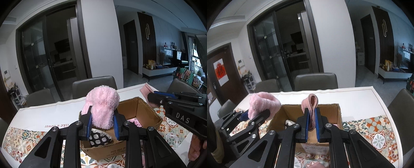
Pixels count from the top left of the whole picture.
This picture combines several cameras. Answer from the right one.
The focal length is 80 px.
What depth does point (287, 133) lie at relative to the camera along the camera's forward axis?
66mm

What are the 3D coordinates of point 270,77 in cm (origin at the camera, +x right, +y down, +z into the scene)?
(-106.5, -29.2, 184.1)

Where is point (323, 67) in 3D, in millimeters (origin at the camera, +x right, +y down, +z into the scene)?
(211, -378, 1339)

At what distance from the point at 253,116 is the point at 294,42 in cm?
368.2

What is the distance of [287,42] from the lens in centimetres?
302.1

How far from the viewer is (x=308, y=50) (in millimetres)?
1433

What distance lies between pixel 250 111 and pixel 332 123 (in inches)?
12.06

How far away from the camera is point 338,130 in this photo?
0.069 metres

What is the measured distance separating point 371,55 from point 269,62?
317.8cm

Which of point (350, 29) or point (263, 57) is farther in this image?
point (263, 57)

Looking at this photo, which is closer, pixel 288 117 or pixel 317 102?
pixel 317 102

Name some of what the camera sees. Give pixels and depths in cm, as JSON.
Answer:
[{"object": "folded pink ribbed cloth", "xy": [310, 103], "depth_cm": 12.5}, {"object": "bench", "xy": [356, 98], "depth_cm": 45.9}]

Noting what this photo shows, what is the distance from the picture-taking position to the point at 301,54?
3.104m

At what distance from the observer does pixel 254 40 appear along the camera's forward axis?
128.5 centimetres

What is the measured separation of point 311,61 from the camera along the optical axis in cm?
152.3

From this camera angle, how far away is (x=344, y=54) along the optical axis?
44.78 inches

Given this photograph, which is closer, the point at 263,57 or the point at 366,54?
the point at 263,57

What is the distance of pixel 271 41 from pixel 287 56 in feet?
6.732
